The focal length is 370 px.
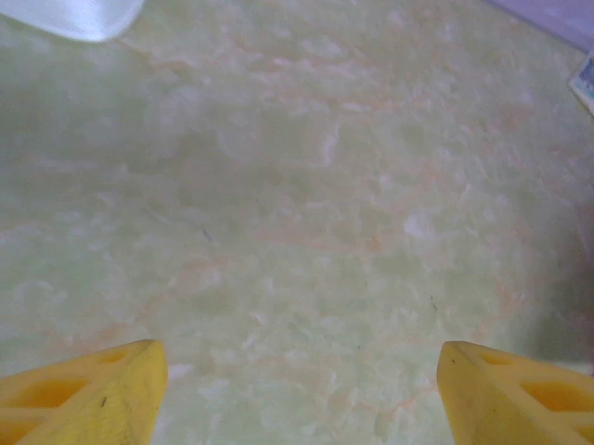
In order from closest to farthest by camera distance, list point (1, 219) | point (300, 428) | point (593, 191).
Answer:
point (1, 219)
point (300, 428)
point (593, 191)

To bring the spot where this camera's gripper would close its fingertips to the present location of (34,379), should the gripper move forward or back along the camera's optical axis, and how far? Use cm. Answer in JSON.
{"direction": "back", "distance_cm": 2.5}

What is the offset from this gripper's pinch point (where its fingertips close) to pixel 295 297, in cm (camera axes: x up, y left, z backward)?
(-2.3, 0.2, -16.2)

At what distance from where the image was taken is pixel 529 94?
42.4 centimetres

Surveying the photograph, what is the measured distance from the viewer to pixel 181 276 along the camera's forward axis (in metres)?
0.23

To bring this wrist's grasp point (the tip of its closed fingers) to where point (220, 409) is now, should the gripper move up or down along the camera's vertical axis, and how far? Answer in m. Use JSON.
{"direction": "down", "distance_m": 0.085}

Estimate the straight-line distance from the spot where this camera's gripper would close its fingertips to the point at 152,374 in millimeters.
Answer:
37

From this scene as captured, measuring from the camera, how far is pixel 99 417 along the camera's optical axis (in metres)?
0.07

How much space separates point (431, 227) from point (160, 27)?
0.27 meters

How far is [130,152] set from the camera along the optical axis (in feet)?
0.79

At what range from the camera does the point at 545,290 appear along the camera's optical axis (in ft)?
1.16

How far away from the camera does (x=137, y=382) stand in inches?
3.16

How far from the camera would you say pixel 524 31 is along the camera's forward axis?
453 mm

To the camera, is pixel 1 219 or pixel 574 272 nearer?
pixel 1 219

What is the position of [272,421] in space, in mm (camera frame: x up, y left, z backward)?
(-127, 16, -231)

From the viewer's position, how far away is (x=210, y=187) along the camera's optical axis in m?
0.25

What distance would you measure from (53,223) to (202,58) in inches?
6.22

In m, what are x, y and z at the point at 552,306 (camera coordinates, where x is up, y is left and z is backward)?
(-0.082, -0.249, -0.351)

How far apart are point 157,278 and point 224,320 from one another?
5.0 cm

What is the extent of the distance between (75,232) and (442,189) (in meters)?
0.29

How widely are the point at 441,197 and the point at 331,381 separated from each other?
189 millimetres

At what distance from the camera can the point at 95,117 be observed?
0.24m

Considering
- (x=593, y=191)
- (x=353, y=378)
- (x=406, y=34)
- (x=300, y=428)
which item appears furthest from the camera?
(x=593, y=191)

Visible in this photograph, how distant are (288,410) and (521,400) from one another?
20.1 centimetres

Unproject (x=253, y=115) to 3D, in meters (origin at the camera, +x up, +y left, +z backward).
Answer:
(0.082, 0.033, -0.281)

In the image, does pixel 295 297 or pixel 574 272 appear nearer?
pixel 295 297

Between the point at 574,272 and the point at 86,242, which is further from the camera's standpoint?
the point at 574,272
